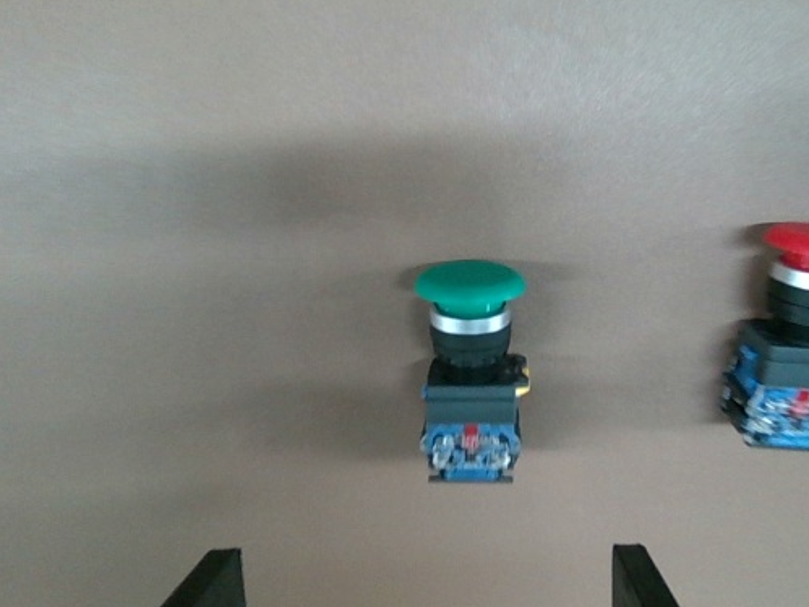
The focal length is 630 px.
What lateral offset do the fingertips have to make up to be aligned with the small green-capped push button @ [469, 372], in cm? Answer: right by 1.2 centimetres
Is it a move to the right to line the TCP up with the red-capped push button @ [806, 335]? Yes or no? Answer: yes
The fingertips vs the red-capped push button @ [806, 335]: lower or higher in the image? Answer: lower
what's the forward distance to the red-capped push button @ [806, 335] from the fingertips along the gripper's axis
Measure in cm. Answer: 5.5 centimetres
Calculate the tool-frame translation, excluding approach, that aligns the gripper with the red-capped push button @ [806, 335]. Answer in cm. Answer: right by 12.7 centimetres and up by 5.1 centimetres
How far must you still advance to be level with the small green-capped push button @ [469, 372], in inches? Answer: 2.5 inches
